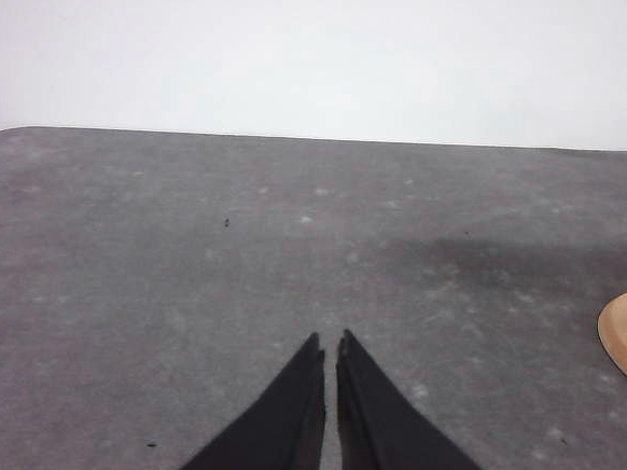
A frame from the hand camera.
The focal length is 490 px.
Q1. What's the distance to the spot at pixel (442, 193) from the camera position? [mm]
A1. 570 mm.

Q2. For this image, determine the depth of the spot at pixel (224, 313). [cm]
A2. The spot at pixel (224, 313) sits about 35.5 cm away.

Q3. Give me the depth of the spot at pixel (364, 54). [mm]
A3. Approximately 678 mm.

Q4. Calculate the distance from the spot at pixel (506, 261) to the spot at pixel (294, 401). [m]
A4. Best guess: 0.388 m.

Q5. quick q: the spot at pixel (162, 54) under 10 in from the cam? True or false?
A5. false

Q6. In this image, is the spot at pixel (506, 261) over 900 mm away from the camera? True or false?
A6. false

